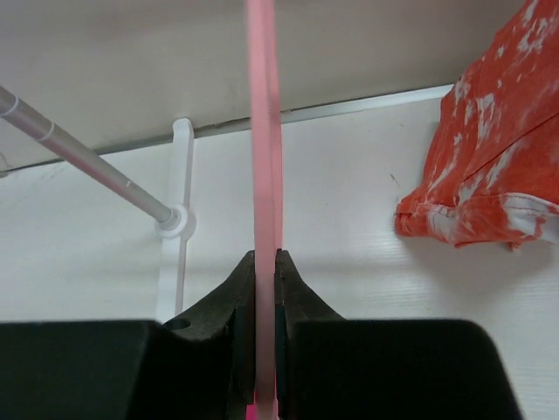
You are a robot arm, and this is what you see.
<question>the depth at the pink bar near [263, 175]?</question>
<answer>123 mm</answer>
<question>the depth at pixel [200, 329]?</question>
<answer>68 mm</answer>
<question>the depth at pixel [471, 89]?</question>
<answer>349 mm</answer>
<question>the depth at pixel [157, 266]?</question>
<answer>523 mm</answer>
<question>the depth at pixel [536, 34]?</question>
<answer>248 mm</answer>
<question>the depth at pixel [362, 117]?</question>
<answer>513 mm</answer>
